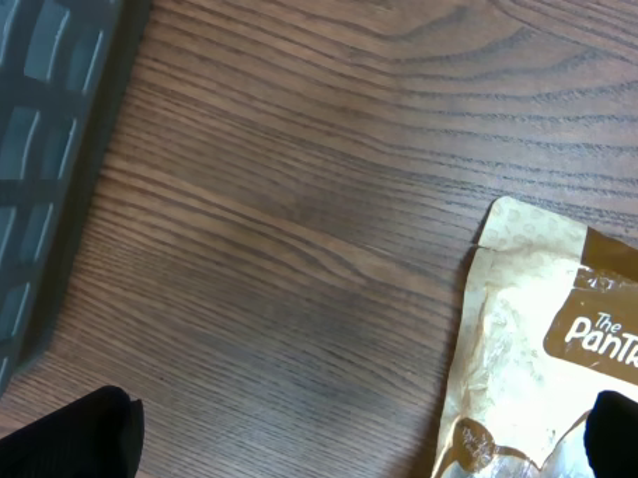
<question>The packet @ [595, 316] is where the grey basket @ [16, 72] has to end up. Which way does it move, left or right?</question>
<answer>Right</answer>
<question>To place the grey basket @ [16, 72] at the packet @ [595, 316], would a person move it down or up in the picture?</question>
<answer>Down</answer>
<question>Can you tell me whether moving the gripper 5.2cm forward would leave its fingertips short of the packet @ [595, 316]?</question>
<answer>Yes</answer>
